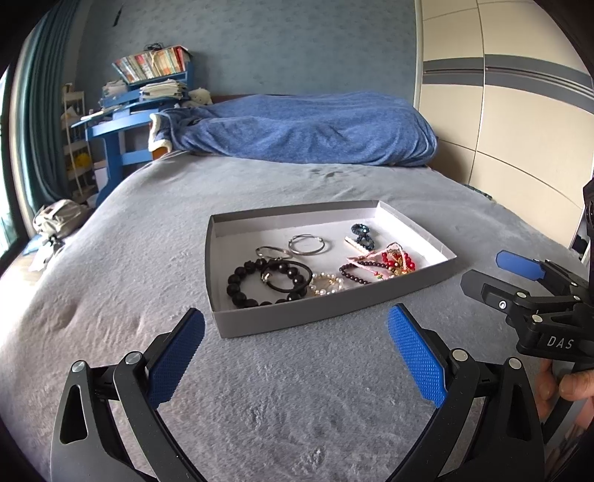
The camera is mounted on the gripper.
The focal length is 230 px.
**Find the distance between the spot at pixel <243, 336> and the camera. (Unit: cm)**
18.5

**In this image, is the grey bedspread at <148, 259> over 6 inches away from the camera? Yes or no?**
Yes.

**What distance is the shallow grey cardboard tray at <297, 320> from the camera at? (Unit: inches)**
7.6

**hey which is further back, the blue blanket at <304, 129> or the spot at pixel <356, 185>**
blue blanket at <304, 129>

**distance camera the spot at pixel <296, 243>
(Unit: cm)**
32.2

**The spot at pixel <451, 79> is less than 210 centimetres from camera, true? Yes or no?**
Yes.

